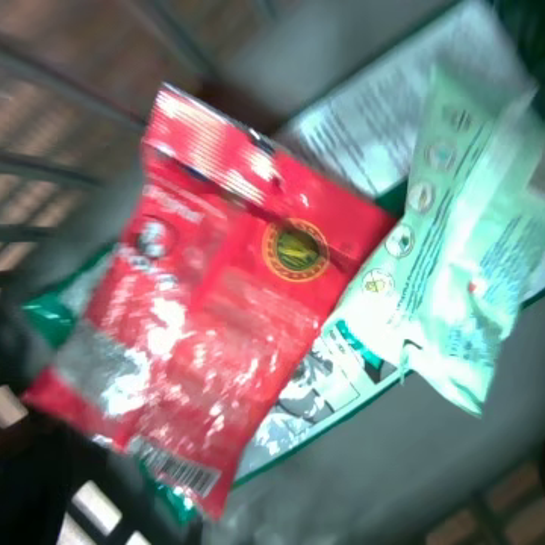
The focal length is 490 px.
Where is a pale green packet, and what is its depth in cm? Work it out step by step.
Pixel: (503, 168)
Opposite edges: (398, 361), (526, 108)
Size in pixels = sqrt((526 - 398)**2 + (361 - 108)**2) = 284 px
Actual size ~ 11.9 cm
Distance from the camera = focal length * actual size / size in pixels = 490 * 11.9 / 284 = 20.5 cm
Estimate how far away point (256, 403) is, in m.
0.219
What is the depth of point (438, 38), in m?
0.219
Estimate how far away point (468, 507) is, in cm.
23.4
